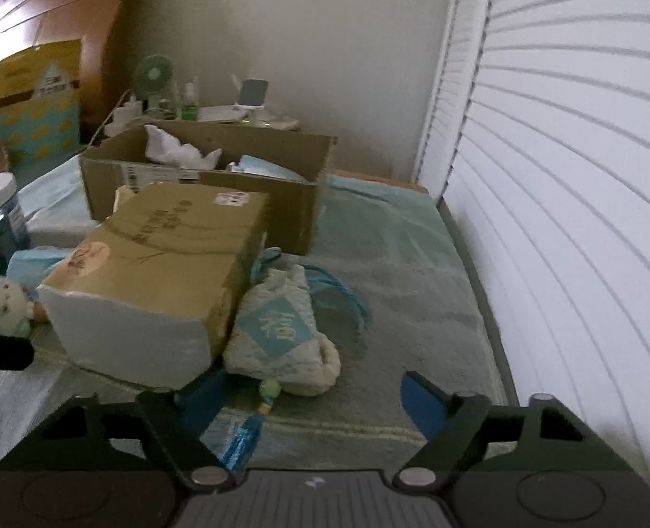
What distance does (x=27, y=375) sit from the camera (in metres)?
0.14

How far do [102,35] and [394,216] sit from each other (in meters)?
0.90

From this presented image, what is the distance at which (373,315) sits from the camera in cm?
22.5

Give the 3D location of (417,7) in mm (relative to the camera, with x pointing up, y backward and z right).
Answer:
(676, -717, 244)

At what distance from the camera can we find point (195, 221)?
18.8cm

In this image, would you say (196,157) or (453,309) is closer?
(453,309)

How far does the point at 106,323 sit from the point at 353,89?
905 mm

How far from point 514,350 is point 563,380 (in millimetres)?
65

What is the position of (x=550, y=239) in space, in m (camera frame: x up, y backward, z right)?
(0.019, -0.199, 0.149)

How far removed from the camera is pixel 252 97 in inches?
27.84

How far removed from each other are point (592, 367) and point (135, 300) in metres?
0.22

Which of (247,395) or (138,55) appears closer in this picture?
(247,395)

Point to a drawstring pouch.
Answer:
(280, 337)

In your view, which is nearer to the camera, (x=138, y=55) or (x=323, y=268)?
(x=323, y=268)

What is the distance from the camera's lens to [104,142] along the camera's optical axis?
0.28 metres

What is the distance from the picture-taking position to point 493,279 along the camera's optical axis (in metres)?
0.28

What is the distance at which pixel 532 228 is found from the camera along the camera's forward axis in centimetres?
22.6

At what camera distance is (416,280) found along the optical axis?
265 millimetres
